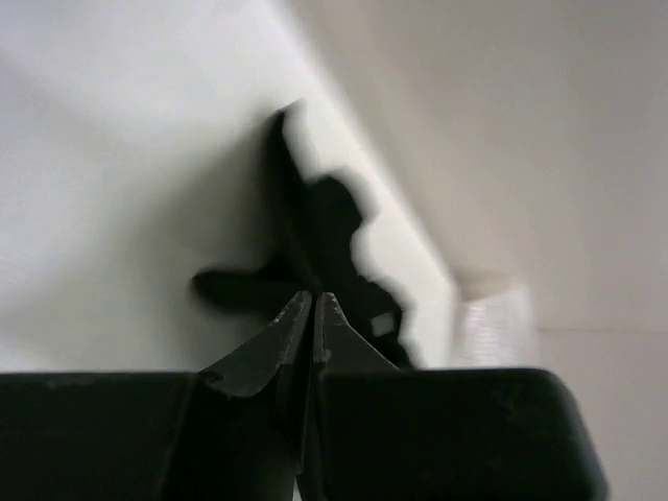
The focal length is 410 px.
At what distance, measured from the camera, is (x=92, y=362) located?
0.203m

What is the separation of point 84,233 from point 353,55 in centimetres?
35.0

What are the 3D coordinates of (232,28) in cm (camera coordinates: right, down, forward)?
(-7.0, -16.9, 29.9)

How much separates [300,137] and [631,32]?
30.3cm

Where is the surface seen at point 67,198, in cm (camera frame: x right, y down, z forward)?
(-12.7, -2.8, 19.8)

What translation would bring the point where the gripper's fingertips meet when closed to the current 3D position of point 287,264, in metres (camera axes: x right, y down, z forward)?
(-0.024, -0.010, 0.154)

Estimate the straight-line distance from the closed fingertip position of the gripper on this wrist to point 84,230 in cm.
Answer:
13.3

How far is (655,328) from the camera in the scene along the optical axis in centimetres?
75.9

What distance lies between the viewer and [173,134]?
0.251m

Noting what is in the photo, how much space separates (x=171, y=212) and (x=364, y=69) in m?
0.306

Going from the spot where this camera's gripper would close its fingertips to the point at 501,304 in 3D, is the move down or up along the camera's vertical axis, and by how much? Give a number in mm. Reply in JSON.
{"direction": "down", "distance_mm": 71}

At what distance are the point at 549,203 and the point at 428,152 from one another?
184 mm

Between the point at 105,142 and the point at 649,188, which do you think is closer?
the point at 105,142

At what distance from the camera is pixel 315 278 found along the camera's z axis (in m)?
0.286

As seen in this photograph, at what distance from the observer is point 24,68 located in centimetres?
18.6

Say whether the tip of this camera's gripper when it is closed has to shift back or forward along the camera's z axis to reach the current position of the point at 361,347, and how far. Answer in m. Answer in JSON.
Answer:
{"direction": "back", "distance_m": 0.058}

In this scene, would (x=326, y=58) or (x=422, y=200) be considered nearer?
(x=326, y=58)

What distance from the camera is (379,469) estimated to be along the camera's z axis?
0.029 m

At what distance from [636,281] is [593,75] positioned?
416 millimetres

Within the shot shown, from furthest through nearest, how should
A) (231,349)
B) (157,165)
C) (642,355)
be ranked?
(642,355), (231,349), (157,165)

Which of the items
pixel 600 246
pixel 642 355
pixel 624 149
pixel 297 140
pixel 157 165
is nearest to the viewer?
pixel 157 165

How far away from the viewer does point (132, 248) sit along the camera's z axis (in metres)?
0.224

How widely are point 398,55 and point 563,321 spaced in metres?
0.677

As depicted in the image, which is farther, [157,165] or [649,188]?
[649,188]

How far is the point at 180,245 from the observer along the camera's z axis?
251 millimetres

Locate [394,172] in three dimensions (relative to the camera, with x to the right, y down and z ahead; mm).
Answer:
(87, -108, 524)

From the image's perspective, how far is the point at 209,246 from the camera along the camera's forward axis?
0.886 feet
